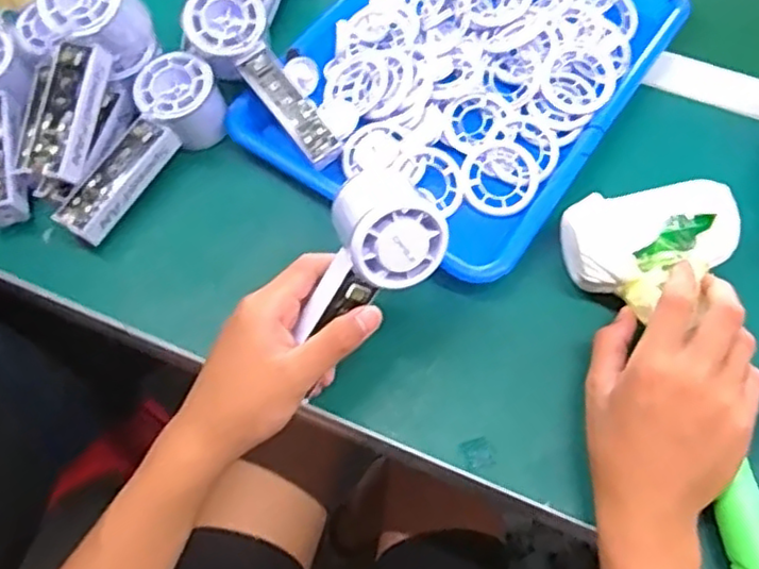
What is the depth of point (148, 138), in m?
0.49
